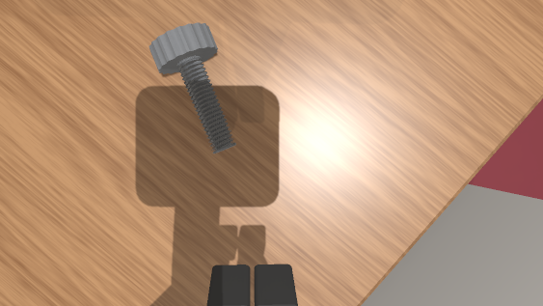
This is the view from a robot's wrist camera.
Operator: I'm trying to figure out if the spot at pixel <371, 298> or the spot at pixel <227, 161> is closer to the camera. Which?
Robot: the spot at pixel <227, 161>
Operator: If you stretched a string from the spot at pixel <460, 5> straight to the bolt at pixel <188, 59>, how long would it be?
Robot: 10.9 centimetres
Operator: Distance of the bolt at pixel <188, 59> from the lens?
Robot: 15.8 centimetres
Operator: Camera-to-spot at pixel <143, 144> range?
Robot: 17.5 centimetres
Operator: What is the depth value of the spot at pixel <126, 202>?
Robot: 17.6 centimetres
